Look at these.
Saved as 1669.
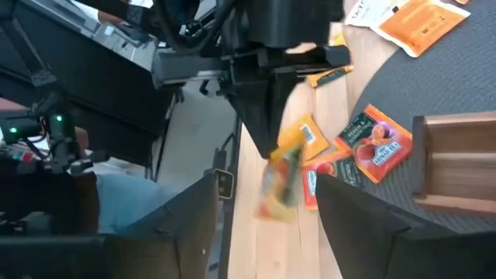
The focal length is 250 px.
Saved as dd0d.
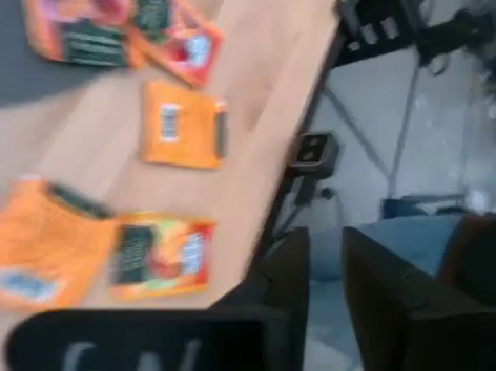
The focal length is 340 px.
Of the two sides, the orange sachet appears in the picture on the left.
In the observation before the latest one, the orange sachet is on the right.
